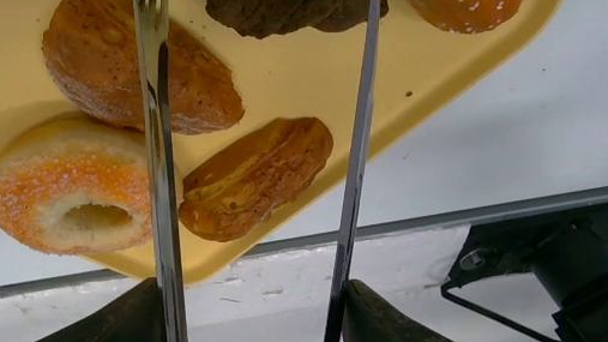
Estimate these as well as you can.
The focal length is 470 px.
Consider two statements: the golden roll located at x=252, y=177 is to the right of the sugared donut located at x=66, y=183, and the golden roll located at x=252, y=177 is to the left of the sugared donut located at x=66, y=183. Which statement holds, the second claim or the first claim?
The first claim

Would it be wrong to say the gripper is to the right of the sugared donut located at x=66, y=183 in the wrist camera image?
No

